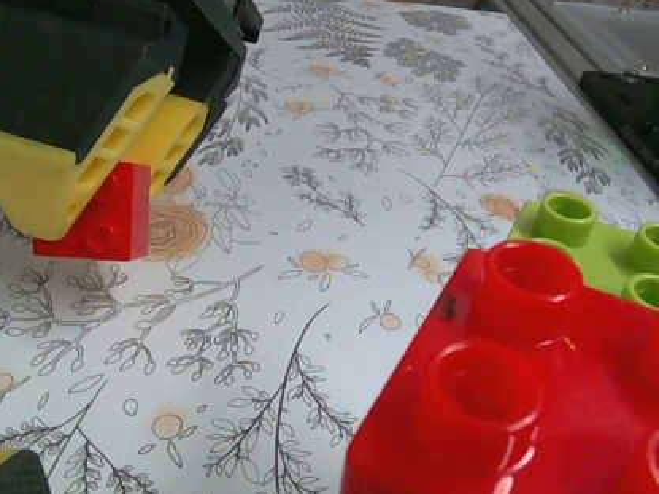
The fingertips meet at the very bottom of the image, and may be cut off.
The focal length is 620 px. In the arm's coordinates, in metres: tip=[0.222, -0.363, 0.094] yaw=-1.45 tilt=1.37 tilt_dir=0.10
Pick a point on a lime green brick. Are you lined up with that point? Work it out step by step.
Lime green brick: pixel (651, 266)
Where the gripper would land if it went straight down: below the picture
Error right in the picture ≈ 0.047 m
Error up in the picture ≈ 0.022 m
Picture right, in the arm's axes = (cos(yaw), sin(yaw)) = (cos(-1.45), sin(-1.45)) = (0.121, -0.993)
Picture up, in the arm's axes = (-sin(yaw), cos(yaw)) = (0.993, 0.121)
Move = error right × picture right + error up × picture up = 0.047 × (0.121, -0.993) + 0.022 × (0.993, 0.121) = (0.028, -0.044) m
Goal = tip + move = (0.222, -0.363) + (0.028, -0.044) = (0.250, -0.407) m
Distance to move = √(0.028² + (-0.044)²) = 0.052 m
Lined up (within 0.02 m)? 0.052 ≥ 0.02, so no
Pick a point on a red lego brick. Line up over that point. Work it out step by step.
Red lego brick: pixel (567, 459)
Where the gripper would land if it went straight down: below the picture
Error right in the picture ≈ 0.017 m
Error up in the picture ≈ -0.019 m, ignoring height (the point only appears above the landing spot because of the viewpoint)
Picture right, in the arm's axes = (cos(yaw), sin(yaw)) = (cos(-1.45), sin(-1.45)) = (0.121, -0.993)
Picture up, in the arm's axes = (-sin(yaw), cos(yaw)) = (0.993, 0.121)
Move = error right × picture right + error up × picture up = 0.017 × (0.121, -0.993) + (-0.019) × (0.993, 0.121) = (-0.017, -0.019) m
Goal = tip + move = (0.222, -0.363) + (-0.017, -0.019) = (0.205, -0.382) m
Distance to move = √((-0.017)² + (-0.019)²) = 0.025 m
Already lined up (within 0.02 m)? 0.025 ≥ 0.02, so no
